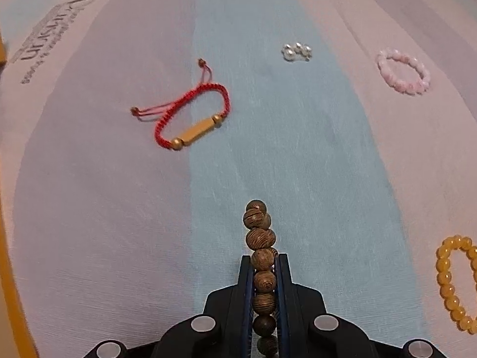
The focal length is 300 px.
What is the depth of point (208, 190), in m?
0.201
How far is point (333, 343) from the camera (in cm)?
6.8
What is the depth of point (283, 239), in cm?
19.0
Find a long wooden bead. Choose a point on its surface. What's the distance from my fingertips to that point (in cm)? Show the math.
Where the fingertips would meet: at (262, 273), depth ~ 13.1 cm
Long wooden bead: at (258, 239), depth ~ 11.6 cm
Ahead = object depth - fingertip depth = 11.6 - 13.1 = -1.5 cm
Right of the fingertips ~ -0.1 cm
Down from the fingertips ~ -1.8 cm
Straight-line distance = sqrt(ahead**2 + right**2 + down**2) = sqrt((-1.5)**2 + (-0.1)**2 + (-1.8)**2) = 2.3 cm
